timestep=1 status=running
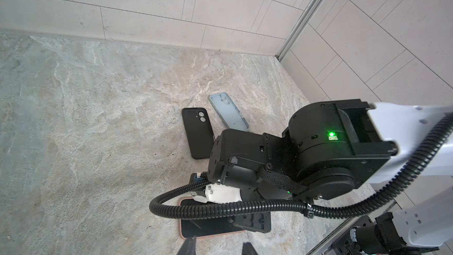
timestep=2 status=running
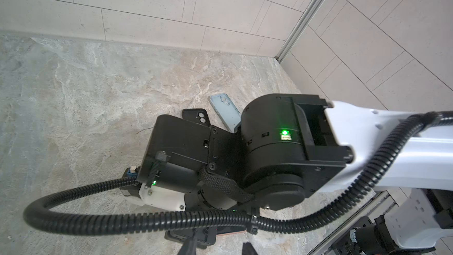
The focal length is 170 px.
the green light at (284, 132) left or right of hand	Right.
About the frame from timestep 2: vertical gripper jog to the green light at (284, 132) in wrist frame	Up 41 mm.
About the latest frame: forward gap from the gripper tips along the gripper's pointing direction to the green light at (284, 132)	53 mm.
